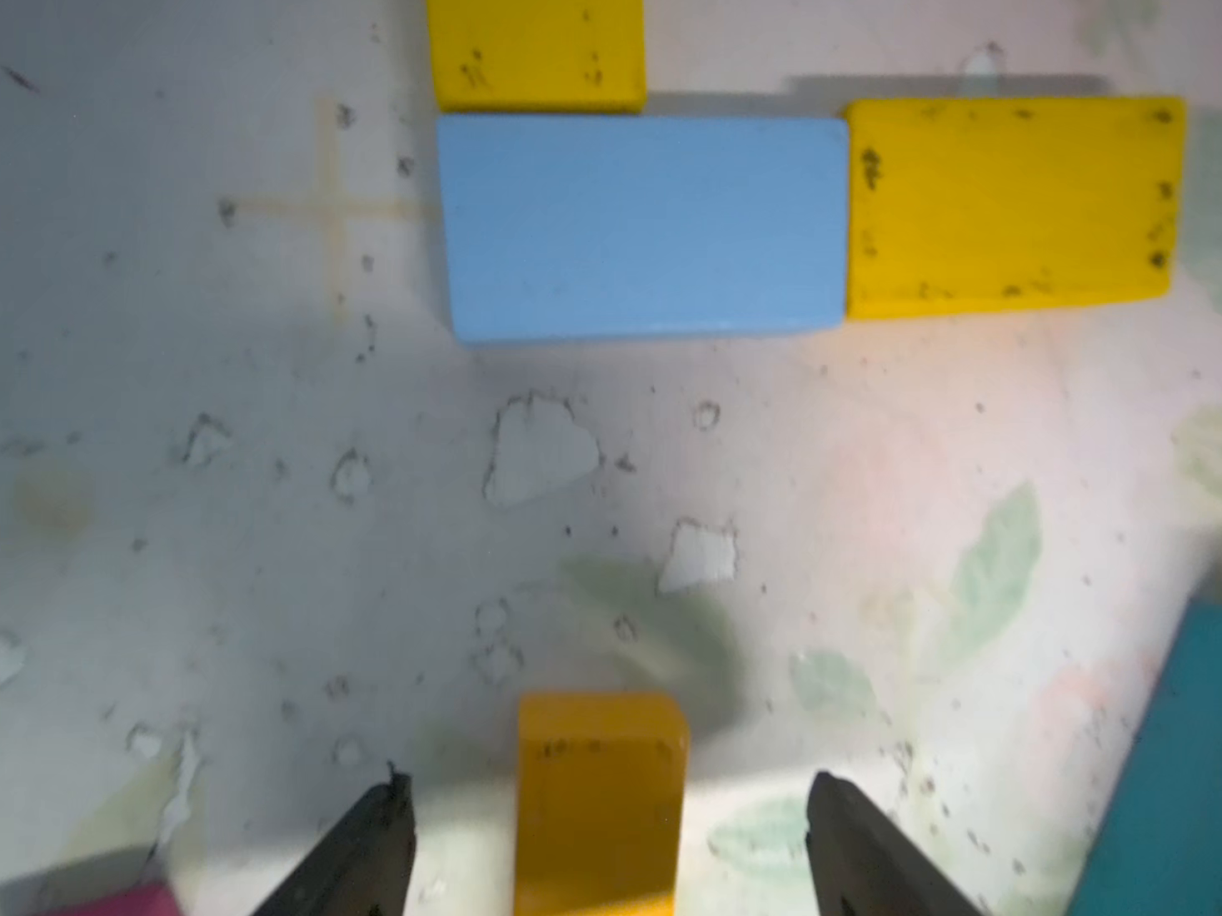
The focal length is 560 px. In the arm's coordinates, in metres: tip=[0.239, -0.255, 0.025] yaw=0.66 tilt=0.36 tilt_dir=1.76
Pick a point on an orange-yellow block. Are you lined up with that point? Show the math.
Orange-yellow block: at (602, 765)
Spot straight below the gripper: (611, 786)
Gap right in the image ≈ -0.001 m
Gap up in the image ≈ 0.006 m
Image right, in the arm's axes = (cos(yaw), sin(yaw)) = (cos(0.66), sin(0.66)) = (0.790, 0.613)
Image up, in the arm's axes = (-sin(yaw), cos(yaw)) = (-0.613, 0.790)
Move = gap right × image right + gap up × image up = -0.001 × (0.790, 0.613) + 0.006 × (-0.613, 0.790) = (-0.004, 0.004) m
Goal = tip + move = (0.239, -0.255) + (-0.004, 0.004) = (0.235, -0.251) m
Distance to move = √((-0.004)² + 0.004²) = 0.006 m
Lined up (within 0.02 m)? 0.006 < 0.02, so yes
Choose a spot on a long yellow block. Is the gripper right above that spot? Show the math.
Long yellow block: at (1013, 200)
Spot straight below the gripper: (611, 786)
Gap right in the image ≈ 0.063 m
Gap up in the image ≈ 0.089 m
Image right, in the arm's axes = (cos(yaw), sin(yaw)) = (cos(0.66), sin(0.66)) = (0.790, 0.613)
Image up, in the arm's axes = (-sin(yaw), cos(yaw)) = (-0.613, 0.790)
Move = gap right × image right + gap up × image up = 0.063 × (0.790, 0.613) + 0.089 × (-0.613, 0.790) = (-0.005, 0.109) m
Goal = tip + move = (0.239, -0.255) + (-0.005, 0.109) = (0.234, -0.146) m
Distance to move = √((-0.005)² + 0.109²) = 0.109 m
Lined up (within 0.02 m)? 0.109 ≥ 0.02, so no
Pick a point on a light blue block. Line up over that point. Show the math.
Light blue block: at (619, 224)
Spot straight below the gripper: (611, 786)
Gap right in the image ≈ 0.002 m
Gap up in the image ≈ 0.084 m
Image right, in the arm's axes = (cos(yaw), sin(yaw)) = (cos(0.66), sin(0.66)) = (0.790, 0.613)
Image up, in the arm's axes = (-sin(yaw), cos(yaw)) = (-0.613, 0.790)
Move = gap right × image right + gap up × image up = 0.002 × (0.790, 0.613) + 0.084 × (-0.613, 0.790) = (-0.050, 0.068) m
Goal = tip + move = (0.239, -0.255) + (-0.050, 0.068) = (0.189, -0.187) m
Distance to move = √((-0.050)² + 0.068²) = 0.084 m
Lined up already (within 0.02 m)? 0.084 ≥ 0.02, so no
